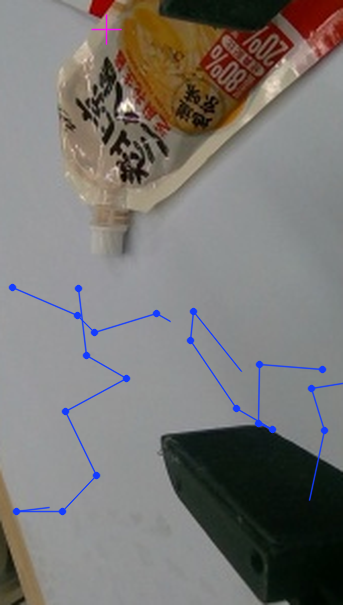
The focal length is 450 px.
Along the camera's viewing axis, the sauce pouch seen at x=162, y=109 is 19.5 cm out.
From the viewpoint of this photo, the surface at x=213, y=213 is 20.4 cm away.
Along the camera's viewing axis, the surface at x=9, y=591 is 122.9 cm out.
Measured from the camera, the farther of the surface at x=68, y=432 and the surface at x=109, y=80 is the surface at x=68, y=432.
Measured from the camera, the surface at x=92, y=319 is 27.5 cm away.
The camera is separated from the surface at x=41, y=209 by 30.0 cm.
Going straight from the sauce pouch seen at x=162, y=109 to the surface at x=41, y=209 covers 13.7 cm.
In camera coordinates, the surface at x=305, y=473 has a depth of 8.0 cm.
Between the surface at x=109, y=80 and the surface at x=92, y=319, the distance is 13.7 cm.
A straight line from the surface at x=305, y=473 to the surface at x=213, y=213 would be 14.3 cm long.
